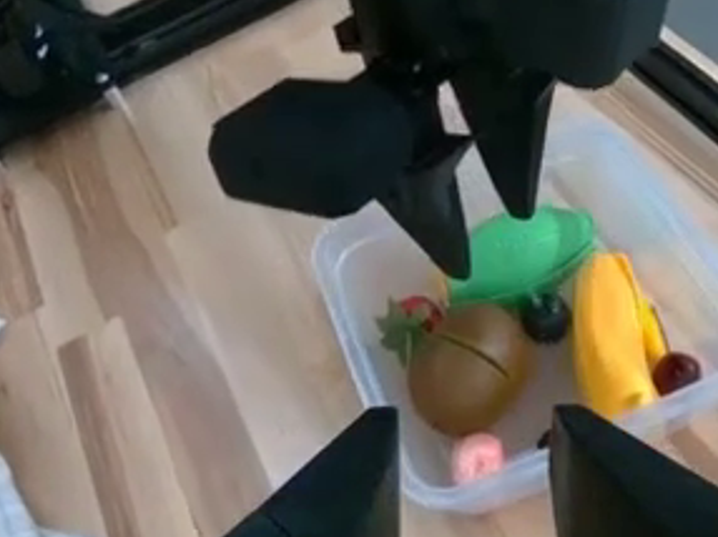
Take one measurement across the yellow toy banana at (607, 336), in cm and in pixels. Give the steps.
Actual size ≈ 4.5 cm
Edges: (573, 336), (661, 336)
Size in the image = 661 − 573 = 88 px
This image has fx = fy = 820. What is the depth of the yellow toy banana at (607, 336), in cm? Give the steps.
Depth = focal length × actual size / size in the image = 820 × 4.5 / 88 = 41.9 cm
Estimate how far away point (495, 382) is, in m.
0.38
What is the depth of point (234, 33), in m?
0.65
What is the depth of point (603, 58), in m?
0.25
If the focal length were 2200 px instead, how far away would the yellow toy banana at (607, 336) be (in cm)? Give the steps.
Depth = focal length × actual size / size in the image = 2200 × 4.5 / 88 = 112.5 cm
